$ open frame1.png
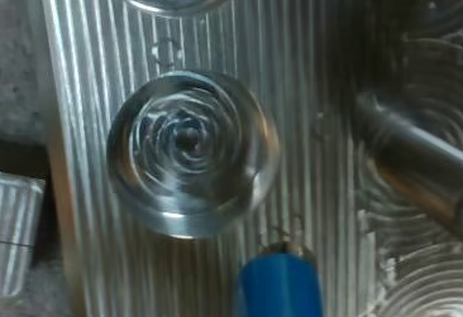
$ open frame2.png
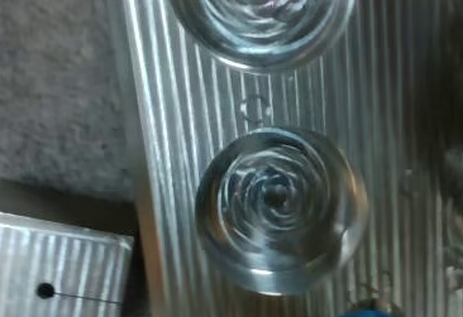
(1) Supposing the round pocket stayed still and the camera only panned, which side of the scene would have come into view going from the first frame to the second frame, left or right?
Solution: Left.
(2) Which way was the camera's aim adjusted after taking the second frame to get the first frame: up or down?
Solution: Down.
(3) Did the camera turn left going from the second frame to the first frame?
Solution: No.
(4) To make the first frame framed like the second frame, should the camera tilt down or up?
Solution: Up.
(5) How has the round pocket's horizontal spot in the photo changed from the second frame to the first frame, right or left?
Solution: Left.
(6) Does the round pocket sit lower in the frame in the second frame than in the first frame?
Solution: Yes.
